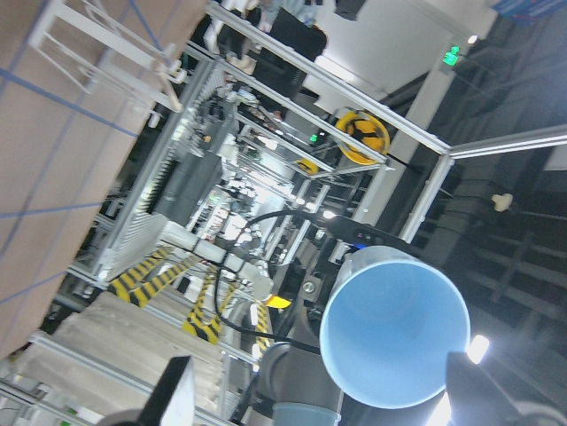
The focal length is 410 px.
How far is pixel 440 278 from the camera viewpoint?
0.243 m

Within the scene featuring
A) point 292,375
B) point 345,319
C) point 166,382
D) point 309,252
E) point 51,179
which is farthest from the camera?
point 51,179

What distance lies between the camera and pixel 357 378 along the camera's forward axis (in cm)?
24.3

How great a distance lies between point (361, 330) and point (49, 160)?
81.2cm

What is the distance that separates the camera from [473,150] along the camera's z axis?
1.359 metres

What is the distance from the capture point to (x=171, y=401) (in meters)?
0.119

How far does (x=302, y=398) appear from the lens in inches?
17.23

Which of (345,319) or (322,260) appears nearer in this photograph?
(345,319)

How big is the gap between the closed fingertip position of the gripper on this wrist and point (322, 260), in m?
0.222

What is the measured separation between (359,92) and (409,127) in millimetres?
225

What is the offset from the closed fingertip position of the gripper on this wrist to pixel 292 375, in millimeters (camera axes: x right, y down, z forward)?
(-5, 117, 286)

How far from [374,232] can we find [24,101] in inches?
24.61

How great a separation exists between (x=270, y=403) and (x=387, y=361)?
0.248 meters

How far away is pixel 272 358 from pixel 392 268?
0.833 ft

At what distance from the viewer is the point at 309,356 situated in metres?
0.439

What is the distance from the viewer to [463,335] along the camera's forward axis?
23.6cm

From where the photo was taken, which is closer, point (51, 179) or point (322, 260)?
point (322, 260)

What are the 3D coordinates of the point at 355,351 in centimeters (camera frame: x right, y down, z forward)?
(4.5, 8.7, 26.3)

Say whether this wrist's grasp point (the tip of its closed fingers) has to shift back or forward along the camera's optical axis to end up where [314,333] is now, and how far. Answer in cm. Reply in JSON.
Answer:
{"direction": "forward", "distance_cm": 19.9}

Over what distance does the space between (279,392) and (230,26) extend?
1306 millimetres

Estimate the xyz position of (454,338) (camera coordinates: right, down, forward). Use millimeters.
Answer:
(100, 73, 243)

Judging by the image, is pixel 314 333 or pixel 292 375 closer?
pixel 314 333

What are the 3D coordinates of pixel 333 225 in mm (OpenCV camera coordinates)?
(48, 11, 411)

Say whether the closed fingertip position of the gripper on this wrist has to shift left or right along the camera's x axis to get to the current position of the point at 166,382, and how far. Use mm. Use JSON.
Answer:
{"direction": "left", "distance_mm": 49}

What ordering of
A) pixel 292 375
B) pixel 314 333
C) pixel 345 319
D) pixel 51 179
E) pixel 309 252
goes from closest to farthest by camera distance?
pixel 345 319 < pixel 314 333 < pixel 309 252 < pixel 292 375 < pixel 51 179

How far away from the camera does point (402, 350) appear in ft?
0.868

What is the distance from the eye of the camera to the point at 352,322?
0.275 meters
